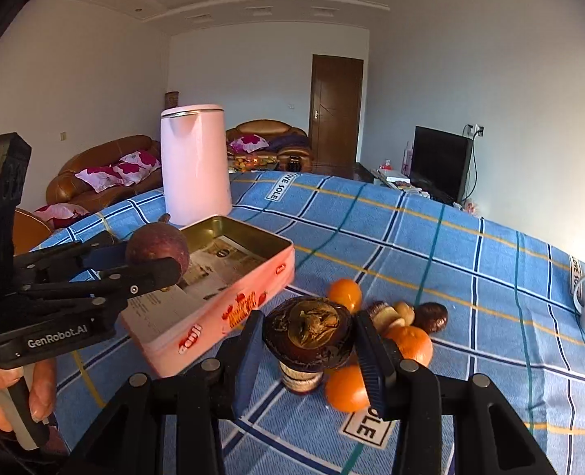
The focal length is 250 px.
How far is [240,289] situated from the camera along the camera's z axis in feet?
0.74

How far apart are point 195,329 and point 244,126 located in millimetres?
4031

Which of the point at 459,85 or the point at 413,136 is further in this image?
the point at 413,136

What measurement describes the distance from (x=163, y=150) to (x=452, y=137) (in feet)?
5.52

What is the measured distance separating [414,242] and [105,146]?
3181 millimetres

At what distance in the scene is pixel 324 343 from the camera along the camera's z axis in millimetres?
96

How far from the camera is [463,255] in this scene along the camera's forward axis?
32.5 cm

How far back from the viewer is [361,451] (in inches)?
4.82

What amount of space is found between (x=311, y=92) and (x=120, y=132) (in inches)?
122.85

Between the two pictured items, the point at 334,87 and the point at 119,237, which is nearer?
the point at 119,237

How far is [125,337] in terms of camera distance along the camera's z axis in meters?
0.20

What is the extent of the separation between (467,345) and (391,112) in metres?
3.33

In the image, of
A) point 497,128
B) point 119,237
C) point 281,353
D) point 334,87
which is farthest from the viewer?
point 334,87

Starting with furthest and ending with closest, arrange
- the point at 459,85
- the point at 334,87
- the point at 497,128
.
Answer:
the point at 334,87 > the point at 459,85 > the point at 497,128

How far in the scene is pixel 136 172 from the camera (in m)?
2.23

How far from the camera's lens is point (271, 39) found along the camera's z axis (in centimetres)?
330.4

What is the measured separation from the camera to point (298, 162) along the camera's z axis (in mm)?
3301

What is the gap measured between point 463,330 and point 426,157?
1908mm

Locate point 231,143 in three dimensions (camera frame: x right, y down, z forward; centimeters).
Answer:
(-93.3, -141.6, 352.0)

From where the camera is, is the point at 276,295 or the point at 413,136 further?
the point at 413,136

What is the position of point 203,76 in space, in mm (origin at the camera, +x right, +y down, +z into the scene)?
(-1593, -2831, 3558)

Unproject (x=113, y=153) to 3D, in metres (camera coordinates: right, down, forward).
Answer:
(-2.106, -1.011, 2.269)

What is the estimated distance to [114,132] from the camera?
2.61 m
